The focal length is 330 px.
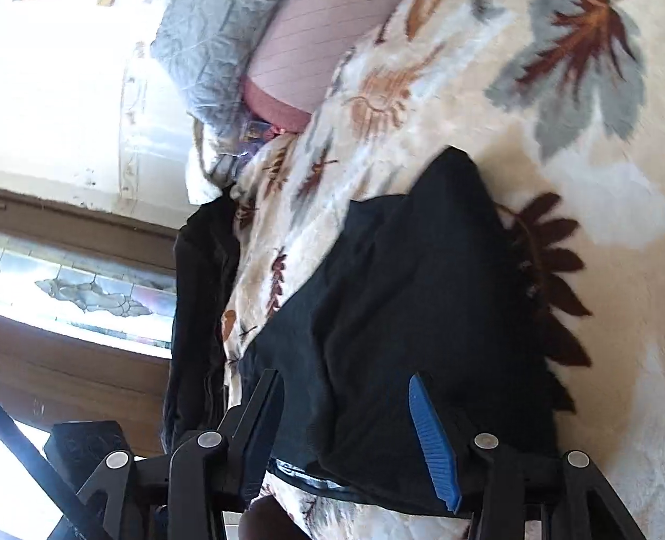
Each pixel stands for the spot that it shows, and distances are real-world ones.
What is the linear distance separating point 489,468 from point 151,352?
1330 mm

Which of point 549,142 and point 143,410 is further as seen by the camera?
point 143,410

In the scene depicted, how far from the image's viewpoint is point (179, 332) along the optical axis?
0.667 metres

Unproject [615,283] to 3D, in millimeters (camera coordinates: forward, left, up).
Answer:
(90, -109, -3)

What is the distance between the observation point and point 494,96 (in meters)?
0.174

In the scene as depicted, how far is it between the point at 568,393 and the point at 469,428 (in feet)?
0.187

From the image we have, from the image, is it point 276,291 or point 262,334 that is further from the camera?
point 276,291

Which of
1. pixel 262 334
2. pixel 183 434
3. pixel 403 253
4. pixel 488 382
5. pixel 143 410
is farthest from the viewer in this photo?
pixel 143 410

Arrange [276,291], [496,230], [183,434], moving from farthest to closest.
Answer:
[183,434] > [276,291] > [496,230]

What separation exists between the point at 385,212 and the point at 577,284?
144mm

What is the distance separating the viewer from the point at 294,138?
69.1cm

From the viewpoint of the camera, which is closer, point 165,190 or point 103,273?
point 103,273

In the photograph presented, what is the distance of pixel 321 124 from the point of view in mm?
508

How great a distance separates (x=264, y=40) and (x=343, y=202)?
0.463m

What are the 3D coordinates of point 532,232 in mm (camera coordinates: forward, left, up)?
(135, -96, 20)

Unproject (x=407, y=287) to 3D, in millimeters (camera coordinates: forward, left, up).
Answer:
(168, -39, -9)

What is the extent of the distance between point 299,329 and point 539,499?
262mm

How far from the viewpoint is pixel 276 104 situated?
0.633 m

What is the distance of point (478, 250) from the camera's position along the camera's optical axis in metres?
0.132

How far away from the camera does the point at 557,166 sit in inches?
4.97

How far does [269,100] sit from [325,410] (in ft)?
2.142

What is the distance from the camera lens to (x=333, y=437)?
17.3 cm

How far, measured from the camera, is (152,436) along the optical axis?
0.973m
